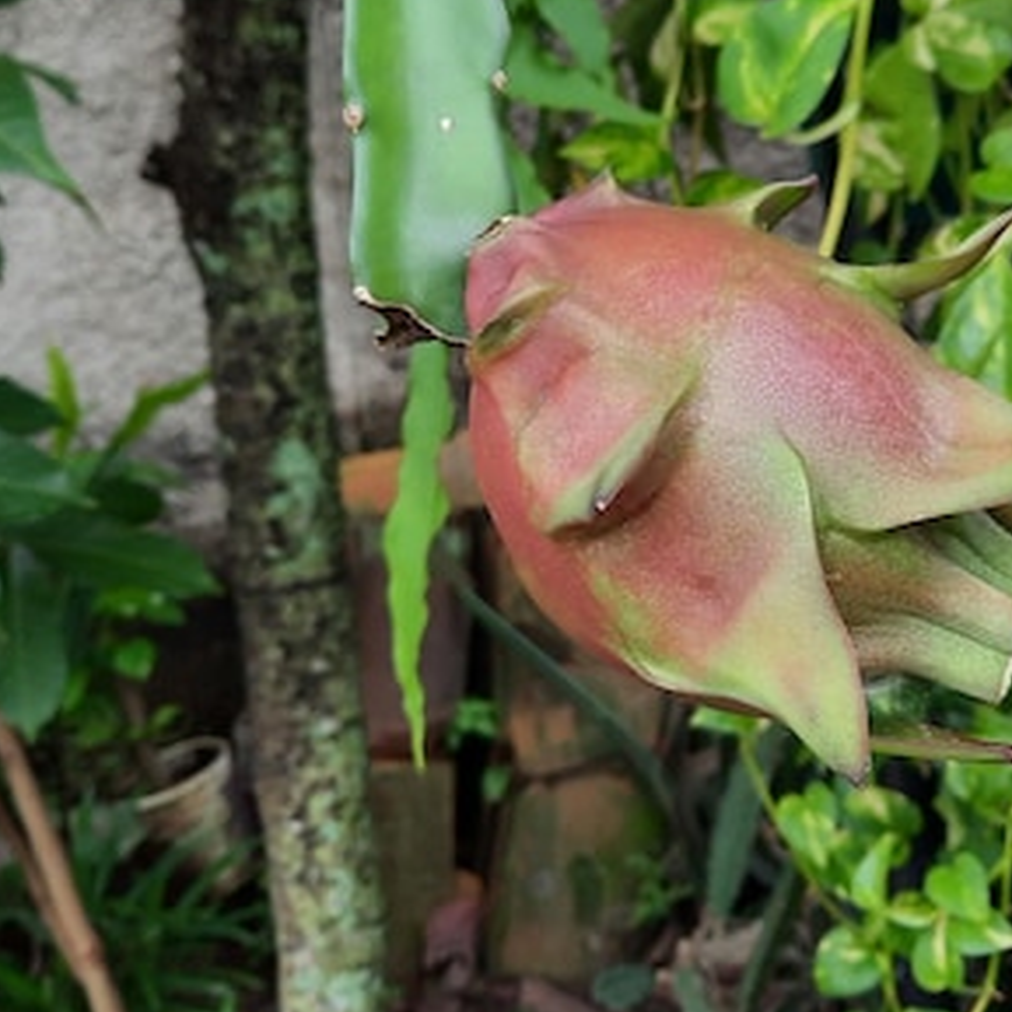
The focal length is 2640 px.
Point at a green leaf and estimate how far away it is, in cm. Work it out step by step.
Location: (418, 527)
Opposite edges: (418, 765), (428, 344)
Size in pixels = √((428 - 418)² + (765 - 344)²) = 421 px
Physical size ≈ 12.8 cm
Depth = focal length × physical size / size in pixels = 2640 × 12.8 / 421 = 80.3 cm
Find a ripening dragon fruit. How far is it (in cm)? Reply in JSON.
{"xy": [754, 463], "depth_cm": 50.6}
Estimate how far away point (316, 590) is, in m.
1.101
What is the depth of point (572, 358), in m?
0.519
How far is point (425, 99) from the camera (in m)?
0.584
